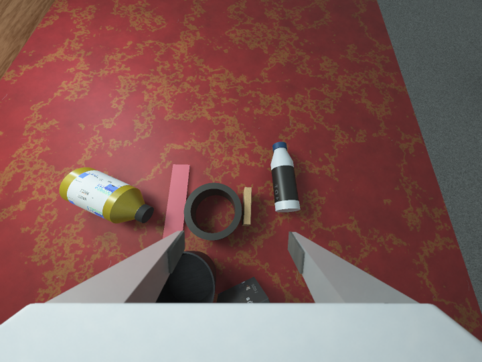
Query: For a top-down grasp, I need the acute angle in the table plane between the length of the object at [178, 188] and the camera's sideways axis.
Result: 90 degrees
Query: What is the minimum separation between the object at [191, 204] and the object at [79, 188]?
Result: 5.8 centimeters
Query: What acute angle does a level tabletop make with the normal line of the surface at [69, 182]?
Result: 84 degrees
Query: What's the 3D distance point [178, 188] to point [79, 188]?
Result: 14.8 centimeters
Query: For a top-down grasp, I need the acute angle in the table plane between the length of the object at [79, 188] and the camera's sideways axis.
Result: 23 degrees
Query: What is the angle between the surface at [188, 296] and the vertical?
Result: 90 degrees
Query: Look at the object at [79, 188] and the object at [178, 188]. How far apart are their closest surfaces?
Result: 2.3 centimeters
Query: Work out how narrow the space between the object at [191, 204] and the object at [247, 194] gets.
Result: 0.4 centimeters
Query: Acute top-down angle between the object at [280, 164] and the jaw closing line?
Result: 87 degrees
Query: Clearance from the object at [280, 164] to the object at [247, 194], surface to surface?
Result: 4.6 centimeters
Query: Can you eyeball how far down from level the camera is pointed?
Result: 71 degrees
